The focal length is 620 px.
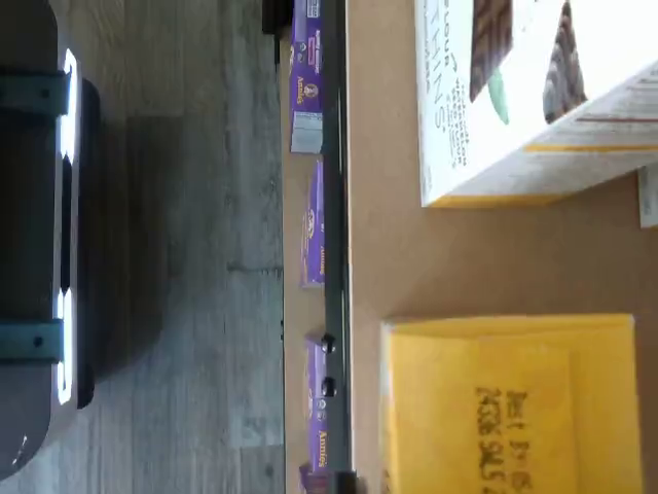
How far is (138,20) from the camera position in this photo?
100.6 cm

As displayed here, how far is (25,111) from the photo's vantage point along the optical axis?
23.74 inches

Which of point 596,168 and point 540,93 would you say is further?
point 596,168

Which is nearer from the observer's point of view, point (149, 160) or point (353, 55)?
point (353, 55)

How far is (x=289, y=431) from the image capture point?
0.909 metres

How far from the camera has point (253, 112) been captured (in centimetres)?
101.7

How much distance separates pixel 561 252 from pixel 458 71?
100 millimetres

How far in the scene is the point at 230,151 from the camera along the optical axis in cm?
100.6

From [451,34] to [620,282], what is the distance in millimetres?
130

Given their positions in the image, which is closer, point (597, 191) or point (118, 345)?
point (597, 191)

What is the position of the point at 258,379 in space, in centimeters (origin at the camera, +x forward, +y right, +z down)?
(97.9, -12.5, 19.1)

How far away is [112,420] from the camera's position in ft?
3.097

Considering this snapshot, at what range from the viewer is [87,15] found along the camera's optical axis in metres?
0.996

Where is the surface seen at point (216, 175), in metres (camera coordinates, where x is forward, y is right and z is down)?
(1.000, -0.196, -0.133)

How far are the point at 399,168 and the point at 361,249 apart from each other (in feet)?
0.123

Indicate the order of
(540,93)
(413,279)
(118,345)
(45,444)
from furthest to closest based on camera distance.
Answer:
(118,345) → (45,444) → (413,279) → (540,93)

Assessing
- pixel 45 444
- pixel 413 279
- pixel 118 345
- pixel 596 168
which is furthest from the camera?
pixel 118 345

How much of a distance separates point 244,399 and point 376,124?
2.576 ft

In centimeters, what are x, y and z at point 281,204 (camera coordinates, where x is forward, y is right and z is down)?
(101.0, -9.3, -8.8)

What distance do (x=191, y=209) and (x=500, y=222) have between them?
0.793 m

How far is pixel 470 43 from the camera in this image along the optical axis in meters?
0.187

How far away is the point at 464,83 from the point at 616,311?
12.7 centimetres

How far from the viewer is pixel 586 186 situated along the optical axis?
0.217 m
